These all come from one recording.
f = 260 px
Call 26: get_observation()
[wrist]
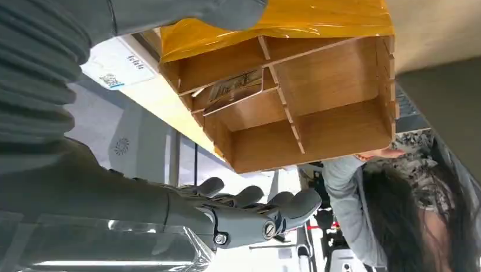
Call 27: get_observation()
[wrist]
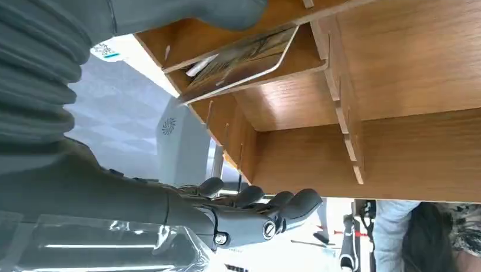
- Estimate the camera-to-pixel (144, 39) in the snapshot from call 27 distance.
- 15.2 cm
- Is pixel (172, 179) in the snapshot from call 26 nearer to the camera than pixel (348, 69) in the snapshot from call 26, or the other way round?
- Pixel (348, 69) in the snapshot from call 26
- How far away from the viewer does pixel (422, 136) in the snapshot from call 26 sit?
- 66.6 cm
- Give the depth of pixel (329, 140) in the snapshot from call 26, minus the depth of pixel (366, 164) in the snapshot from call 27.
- 11.0 cm
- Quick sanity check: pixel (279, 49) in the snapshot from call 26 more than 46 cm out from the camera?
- No
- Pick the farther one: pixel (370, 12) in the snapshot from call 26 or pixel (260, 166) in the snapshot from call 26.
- Pixel (260, 166) in the snapshot from call 26
